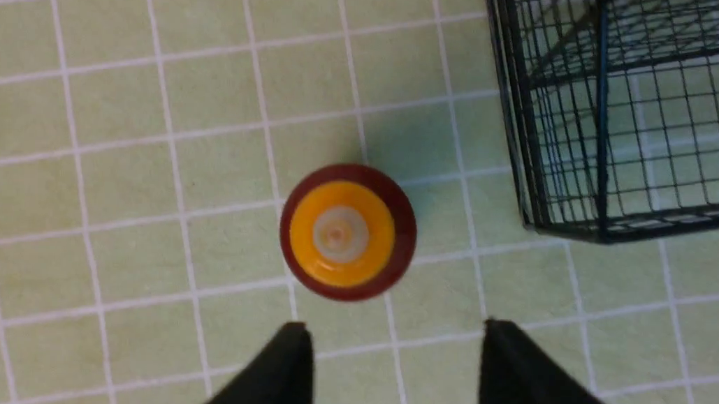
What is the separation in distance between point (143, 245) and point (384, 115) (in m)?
0.14

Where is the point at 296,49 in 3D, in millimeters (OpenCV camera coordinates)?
(-32, -78, 324)

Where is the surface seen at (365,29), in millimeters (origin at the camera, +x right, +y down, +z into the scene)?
(3, -88, 324)

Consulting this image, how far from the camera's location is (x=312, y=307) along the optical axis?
31.8 cm

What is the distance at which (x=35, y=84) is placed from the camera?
327 millimetres

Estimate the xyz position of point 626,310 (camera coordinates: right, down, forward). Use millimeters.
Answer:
(134, 55, 313)

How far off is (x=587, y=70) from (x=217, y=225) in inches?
7.72

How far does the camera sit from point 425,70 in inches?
12.67

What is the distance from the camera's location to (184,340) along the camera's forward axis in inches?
12.57

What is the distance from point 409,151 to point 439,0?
7.9cm

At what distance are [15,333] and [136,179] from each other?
97 mm

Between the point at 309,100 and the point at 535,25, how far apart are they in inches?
4.62

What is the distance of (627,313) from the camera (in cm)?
31.3

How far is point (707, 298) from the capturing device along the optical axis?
1.021 ft

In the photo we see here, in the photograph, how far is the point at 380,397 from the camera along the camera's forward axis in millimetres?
315

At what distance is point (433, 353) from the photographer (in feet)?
1.03

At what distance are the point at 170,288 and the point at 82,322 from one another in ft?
0.15

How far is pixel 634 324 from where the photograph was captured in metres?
0.31
